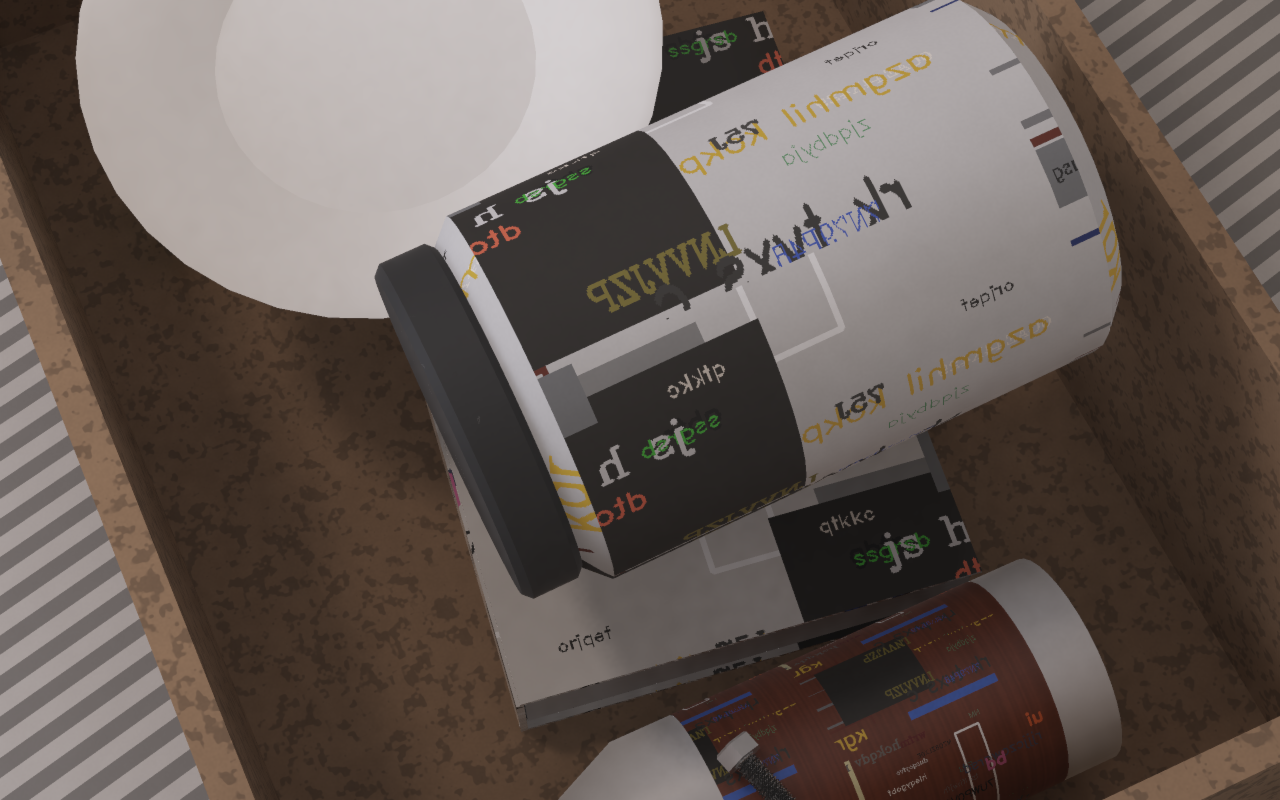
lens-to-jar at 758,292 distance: 0.47 metres
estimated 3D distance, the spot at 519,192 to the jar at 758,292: 0.06 metres
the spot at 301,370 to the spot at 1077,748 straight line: 0.24 metres
